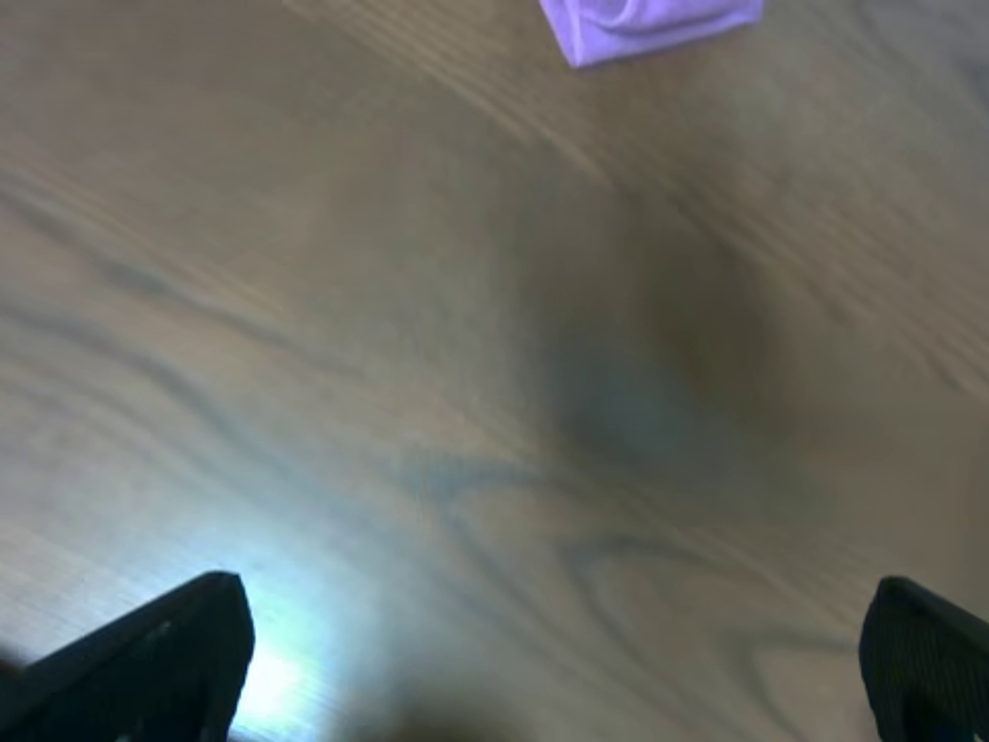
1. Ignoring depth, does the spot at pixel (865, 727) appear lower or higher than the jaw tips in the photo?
In the photo, the spot at pixel (865, 727) appears lower than the jaw tips.
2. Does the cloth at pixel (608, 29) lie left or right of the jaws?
Right, I think.
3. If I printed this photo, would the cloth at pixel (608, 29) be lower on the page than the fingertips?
No.
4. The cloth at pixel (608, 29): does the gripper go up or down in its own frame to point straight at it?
Go up.
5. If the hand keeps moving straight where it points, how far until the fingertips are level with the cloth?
That'd be 399 mm.
